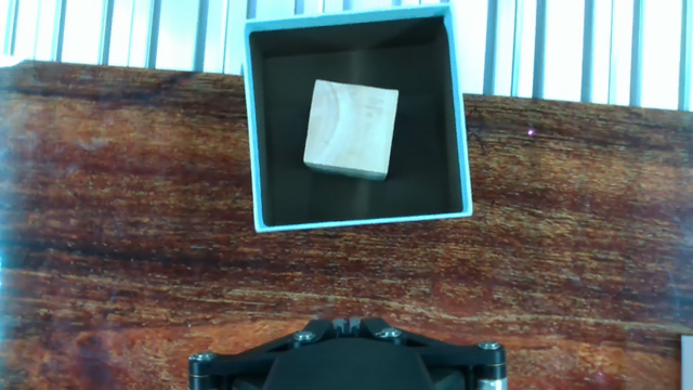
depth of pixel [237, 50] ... 0.410 meters
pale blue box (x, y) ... [460, 141]
